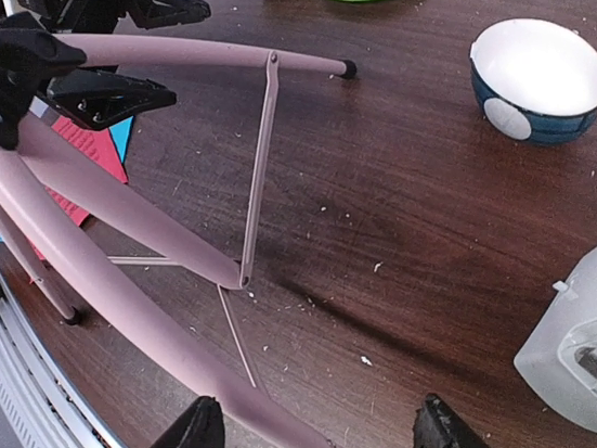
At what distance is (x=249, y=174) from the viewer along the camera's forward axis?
34.0cm

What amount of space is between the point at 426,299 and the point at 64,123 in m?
0.61

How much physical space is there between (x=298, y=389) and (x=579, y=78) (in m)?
0.33

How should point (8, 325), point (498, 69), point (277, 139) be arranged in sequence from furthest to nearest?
point (8, 325) > point (277, 139) > point (498, 69)

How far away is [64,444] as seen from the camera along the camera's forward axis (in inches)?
11.30

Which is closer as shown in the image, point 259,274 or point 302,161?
point 259,274

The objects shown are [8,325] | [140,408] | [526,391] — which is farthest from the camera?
[8,325]

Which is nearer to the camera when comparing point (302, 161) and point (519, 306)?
point (519, 306)

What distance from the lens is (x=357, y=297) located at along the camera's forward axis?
261 millimetres

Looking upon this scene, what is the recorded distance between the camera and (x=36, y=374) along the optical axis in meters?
0.34

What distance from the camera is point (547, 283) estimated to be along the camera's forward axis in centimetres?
21.6

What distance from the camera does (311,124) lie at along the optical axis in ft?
1.11

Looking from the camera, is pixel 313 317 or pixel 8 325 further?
pixel 8 325

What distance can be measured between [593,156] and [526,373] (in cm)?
18.7

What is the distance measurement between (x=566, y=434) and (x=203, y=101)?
473 mm

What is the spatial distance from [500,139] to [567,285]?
0.13 meters

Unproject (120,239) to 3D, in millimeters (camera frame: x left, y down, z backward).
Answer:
(193, 17, -368)

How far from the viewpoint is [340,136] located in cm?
32.3

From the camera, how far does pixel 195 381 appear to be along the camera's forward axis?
0.10 m

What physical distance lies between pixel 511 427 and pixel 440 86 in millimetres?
291

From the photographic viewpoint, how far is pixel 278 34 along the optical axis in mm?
420

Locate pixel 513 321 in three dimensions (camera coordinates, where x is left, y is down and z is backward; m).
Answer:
(-0.146, 0.067, -0.215)

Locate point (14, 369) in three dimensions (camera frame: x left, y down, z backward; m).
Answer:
(0.369, 0.189, -0.353)
